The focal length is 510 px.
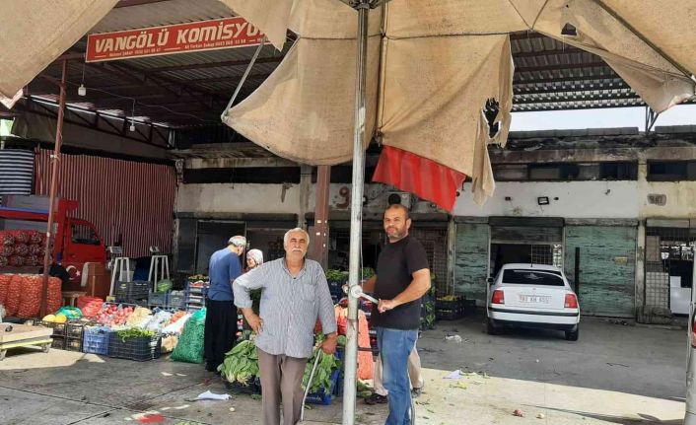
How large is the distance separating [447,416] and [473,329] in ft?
22.9

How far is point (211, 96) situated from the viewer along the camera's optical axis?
16.1 m

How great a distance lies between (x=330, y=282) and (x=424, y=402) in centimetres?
706

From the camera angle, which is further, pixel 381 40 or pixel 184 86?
pixel 184 86

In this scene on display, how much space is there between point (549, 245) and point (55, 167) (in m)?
13.6

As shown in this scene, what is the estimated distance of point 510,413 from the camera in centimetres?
603

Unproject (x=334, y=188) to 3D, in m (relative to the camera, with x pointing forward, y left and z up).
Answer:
(18.59, 0.49, 0.86)

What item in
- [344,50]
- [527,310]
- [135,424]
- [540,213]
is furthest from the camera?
[540,213]

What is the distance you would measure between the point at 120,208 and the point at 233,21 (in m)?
13.8

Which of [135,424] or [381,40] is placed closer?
[381,40]

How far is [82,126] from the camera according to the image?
19.0 m

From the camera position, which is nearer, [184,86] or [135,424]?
[135,424]

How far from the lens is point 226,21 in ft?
27.0

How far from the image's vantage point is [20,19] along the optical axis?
2.60 metres

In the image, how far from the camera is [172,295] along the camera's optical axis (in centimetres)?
1182

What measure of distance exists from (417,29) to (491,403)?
4665mm

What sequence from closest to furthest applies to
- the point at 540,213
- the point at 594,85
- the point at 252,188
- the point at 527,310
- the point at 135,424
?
the point at 135,424
the point at 527,310
the point at 594,85
the point at 540,213
the point at 252,188

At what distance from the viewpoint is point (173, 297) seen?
11.8 m

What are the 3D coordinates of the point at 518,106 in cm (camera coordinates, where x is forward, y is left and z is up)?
(1598, -533, 334)

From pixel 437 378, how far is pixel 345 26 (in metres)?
5.40

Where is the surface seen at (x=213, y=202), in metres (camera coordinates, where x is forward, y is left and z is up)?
(20.48, 5.41, 0.40)

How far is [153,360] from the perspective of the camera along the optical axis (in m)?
8.01

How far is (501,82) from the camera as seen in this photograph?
4105 millimetres
